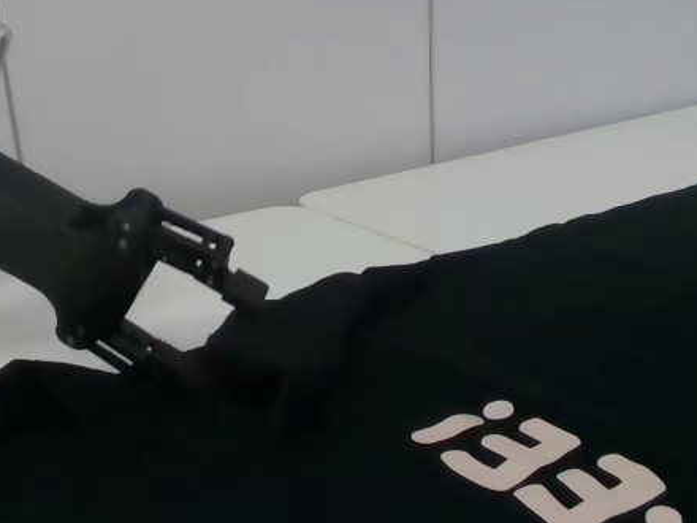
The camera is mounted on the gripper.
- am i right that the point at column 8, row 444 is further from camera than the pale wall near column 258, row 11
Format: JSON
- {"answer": false}
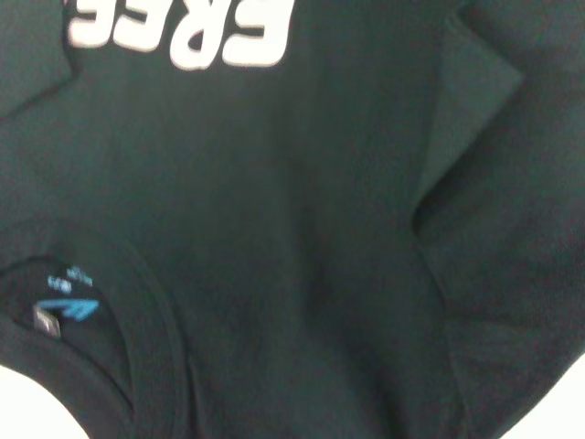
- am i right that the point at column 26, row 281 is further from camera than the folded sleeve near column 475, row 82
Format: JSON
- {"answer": true}
